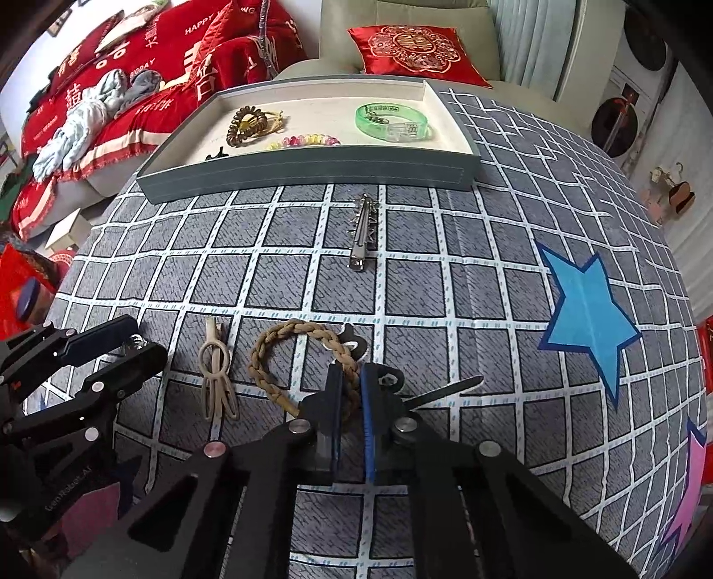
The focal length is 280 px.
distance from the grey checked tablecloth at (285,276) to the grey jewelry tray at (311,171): 3.4 inches.
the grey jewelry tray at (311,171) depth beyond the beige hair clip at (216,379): 2.4 inches.
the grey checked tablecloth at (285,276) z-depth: 6.3 inches.
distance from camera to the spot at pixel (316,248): 6.6 inches.
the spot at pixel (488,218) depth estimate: 7.1 inches.
